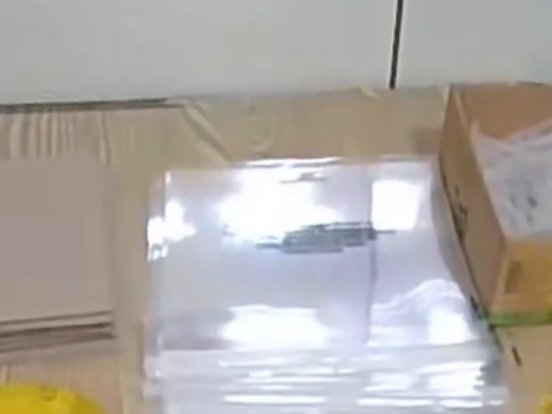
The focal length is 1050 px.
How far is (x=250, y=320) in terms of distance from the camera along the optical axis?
66.6 cm

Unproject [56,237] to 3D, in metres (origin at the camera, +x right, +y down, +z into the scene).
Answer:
(-0.145, 0.020, 0.707)

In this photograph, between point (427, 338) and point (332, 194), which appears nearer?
point (427, 338)

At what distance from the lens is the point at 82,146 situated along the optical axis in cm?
80.6

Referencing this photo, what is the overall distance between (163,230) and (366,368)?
0.175 meters

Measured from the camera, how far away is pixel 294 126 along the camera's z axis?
848 mm

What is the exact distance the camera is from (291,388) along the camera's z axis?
0.622m

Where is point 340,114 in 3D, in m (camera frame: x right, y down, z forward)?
(0.053, -0.076, 0.868)

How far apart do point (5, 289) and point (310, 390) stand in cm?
20.4

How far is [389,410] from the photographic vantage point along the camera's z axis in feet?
1.991

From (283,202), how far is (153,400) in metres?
0.200

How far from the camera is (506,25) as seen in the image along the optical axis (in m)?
1.132

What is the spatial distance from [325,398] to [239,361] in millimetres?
58

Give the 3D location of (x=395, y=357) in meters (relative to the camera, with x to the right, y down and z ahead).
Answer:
(0.073, 0.092, 0.642)

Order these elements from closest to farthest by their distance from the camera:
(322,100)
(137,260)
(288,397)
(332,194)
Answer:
1. (288,397)
2. (137,260)
3. (332,194)
4. (322,100)

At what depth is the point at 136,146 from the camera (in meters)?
0.806

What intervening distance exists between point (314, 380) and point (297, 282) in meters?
0.089

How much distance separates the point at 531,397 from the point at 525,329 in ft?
0.170

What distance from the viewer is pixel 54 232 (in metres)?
0.710

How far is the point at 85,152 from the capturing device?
799 mm

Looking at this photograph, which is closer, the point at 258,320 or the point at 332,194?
the point at 258,320

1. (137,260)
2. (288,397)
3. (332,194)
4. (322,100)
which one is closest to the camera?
(288,397)

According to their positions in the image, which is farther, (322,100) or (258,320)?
(322,100)
